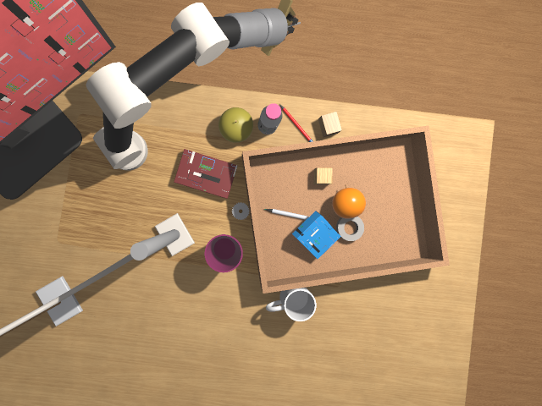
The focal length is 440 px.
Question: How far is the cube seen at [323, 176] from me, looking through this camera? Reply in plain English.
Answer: The z-distance from the camera to the cube seen at [323, 176] is 96.4 cm.

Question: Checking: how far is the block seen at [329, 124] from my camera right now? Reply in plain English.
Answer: The range from the camera to the block seen at [329, 124] is 96.5 cm.

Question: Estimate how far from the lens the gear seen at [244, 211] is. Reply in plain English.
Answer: From where the picture was taken, the gear seen at [244, 211] is about 96.5 cm away.

